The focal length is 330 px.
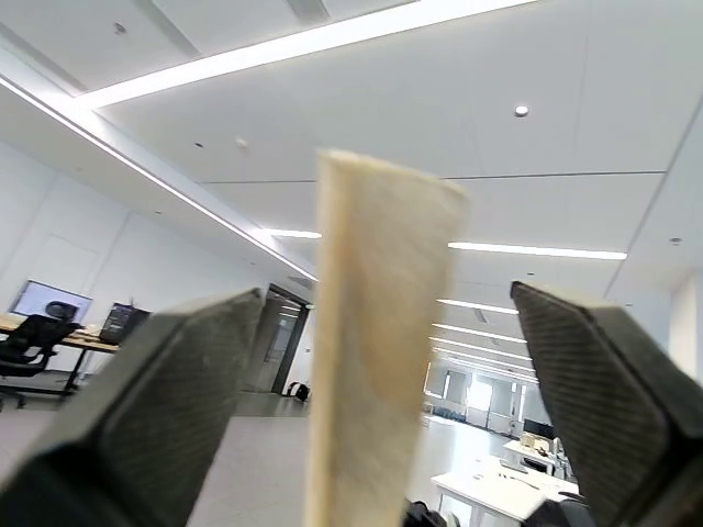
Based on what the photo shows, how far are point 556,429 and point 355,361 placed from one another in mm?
48

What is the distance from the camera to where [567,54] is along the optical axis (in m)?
1.623

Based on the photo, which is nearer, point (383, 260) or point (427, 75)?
point (383, 260)

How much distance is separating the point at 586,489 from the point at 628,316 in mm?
35

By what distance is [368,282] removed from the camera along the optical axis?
0.084 metres

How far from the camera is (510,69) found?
176.4cm

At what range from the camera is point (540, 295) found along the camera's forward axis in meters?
0.080

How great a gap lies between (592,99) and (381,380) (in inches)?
92.07

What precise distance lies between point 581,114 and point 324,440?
240.2 centimetres

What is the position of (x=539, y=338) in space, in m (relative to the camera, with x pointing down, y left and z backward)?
(0.014, -0.042, -0.081)

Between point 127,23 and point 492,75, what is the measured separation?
7.298 ft

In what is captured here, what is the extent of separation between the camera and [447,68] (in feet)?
6.029

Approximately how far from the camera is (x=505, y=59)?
5.644 feet

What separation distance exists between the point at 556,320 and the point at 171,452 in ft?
0.266

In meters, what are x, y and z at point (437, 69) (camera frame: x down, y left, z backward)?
(-1.175, -0.408, -1.859)

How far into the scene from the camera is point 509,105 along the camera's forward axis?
6.421 feet

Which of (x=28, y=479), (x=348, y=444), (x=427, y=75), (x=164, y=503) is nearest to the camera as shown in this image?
(x=28, y=479)

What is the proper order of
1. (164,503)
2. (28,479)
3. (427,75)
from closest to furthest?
(28,479) < (164,503) < (427,75)

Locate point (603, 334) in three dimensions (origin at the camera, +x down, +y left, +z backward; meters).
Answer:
(0.010, -0.044, -0.061)

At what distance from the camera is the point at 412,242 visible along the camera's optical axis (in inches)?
3.39

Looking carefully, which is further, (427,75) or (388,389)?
(427,75)

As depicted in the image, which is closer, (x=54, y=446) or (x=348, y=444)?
(x=54, y=446)

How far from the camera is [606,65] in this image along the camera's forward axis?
161.6 centimetres
